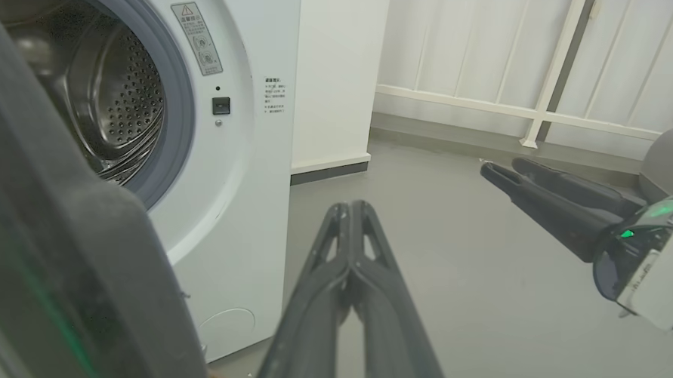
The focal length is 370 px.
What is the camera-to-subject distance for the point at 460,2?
1.53 meters

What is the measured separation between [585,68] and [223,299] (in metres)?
1.64

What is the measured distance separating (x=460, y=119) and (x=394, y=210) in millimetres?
847

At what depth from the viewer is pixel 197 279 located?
22.40 inches

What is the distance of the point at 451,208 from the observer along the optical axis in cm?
126.8

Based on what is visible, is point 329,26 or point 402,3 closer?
point 329,26

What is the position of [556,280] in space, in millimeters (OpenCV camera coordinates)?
(605, 253, 981)

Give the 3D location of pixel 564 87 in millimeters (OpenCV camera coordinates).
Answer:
(983, -441, 1534)

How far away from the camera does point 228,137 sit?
0.51 m

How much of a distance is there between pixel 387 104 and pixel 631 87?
1.07 meters

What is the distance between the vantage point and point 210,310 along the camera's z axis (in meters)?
0.61

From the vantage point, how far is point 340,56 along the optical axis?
122.6cm

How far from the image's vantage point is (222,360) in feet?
2.26

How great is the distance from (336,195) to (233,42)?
0.84m

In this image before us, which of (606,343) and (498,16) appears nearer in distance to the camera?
(606,343)

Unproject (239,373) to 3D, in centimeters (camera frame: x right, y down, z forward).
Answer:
(-16.6, 31.9, 63.9)

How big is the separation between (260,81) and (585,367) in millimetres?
851

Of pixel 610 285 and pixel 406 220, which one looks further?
pixel 406 220

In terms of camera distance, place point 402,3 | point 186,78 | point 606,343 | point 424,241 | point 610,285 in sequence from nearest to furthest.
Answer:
point 610,285 → point 186,78 → point 606,343 → point 424,241 → point 402,3

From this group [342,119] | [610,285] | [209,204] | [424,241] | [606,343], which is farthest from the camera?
[342,119]

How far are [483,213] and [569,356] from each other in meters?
0.57

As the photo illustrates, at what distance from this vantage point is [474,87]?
1698 mm

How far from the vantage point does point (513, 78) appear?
1617mm
